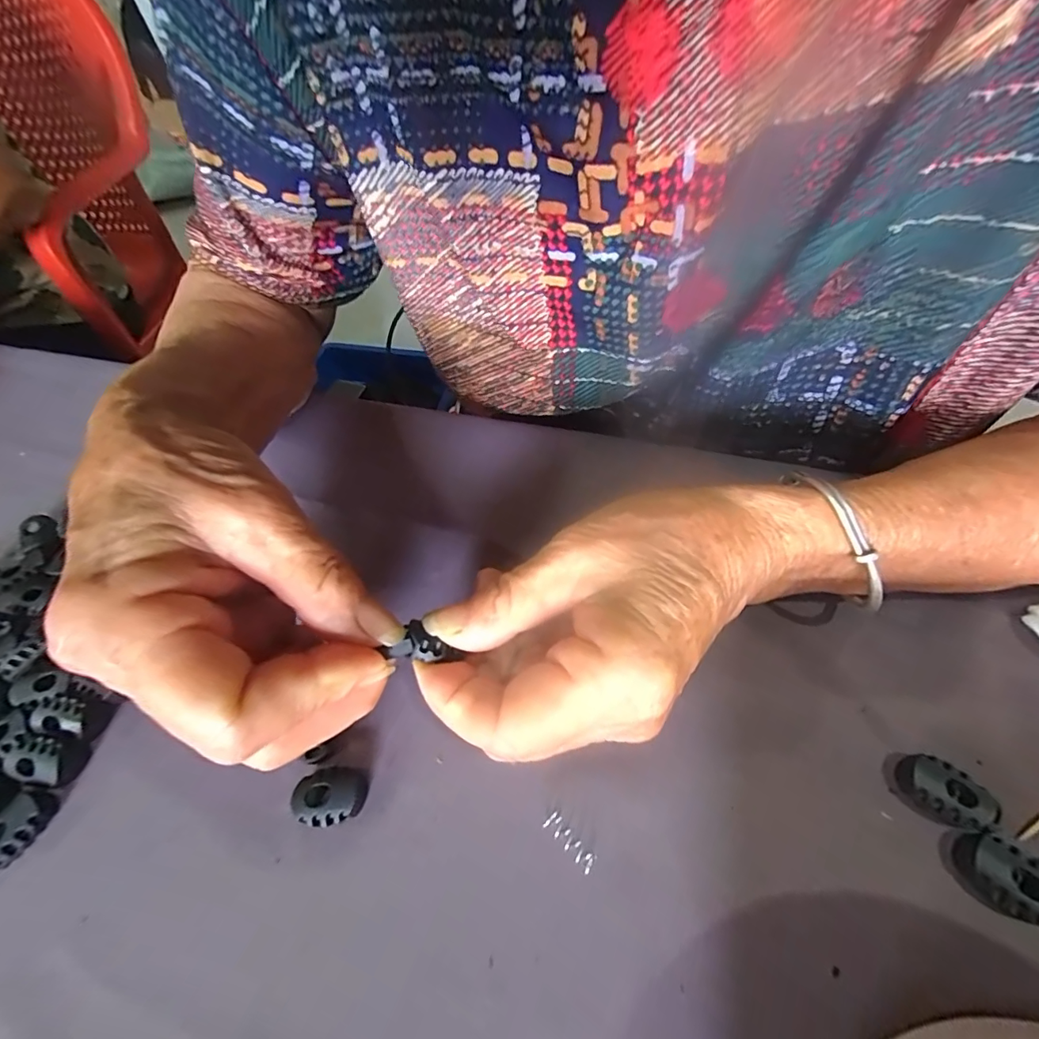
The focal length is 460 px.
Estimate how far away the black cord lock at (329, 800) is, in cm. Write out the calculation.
Opposite edges: (291, 795), (367, 795)
Actual size ≈ 2.5 cm
Apparent size = 367 − 291 = 76 px
Depth = focal length × actual size / apparent size = 460 × 2.5 / 76 = 15.1 cm
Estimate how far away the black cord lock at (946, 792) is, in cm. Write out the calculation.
Opposite edges: (895, 764), (997, 827)
Actual size ≈ 3.7 cm
Apparent size = √((997 − 895)² + (827 − 764)²) = 120 px
Depth = focal length × actual size / apparent size = 460 × 3.7 / 120 = 14.2 cm
